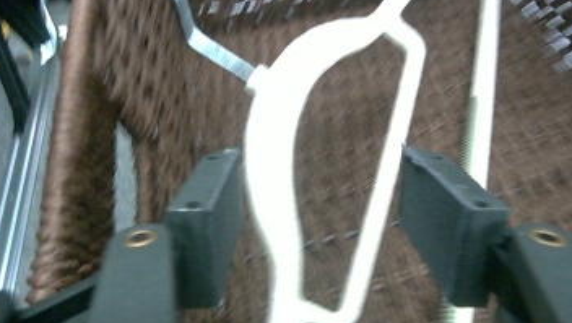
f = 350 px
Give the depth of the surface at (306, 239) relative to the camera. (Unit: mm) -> 192 mm
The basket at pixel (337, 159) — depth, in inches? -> 8.3 in
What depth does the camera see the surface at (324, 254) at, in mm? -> 190 mm
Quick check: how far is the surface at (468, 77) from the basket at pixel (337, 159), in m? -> 0.108 m
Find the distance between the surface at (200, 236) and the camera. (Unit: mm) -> 72 mm
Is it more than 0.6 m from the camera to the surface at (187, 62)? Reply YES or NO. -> NO
